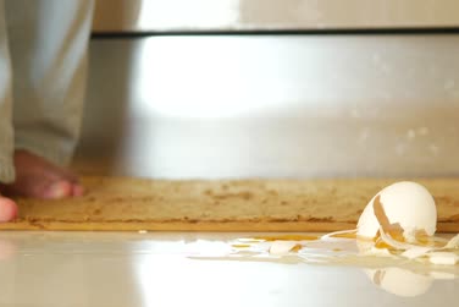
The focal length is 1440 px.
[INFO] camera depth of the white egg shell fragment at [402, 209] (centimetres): 82.8
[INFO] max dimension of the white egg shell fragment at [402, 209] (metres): 0.044
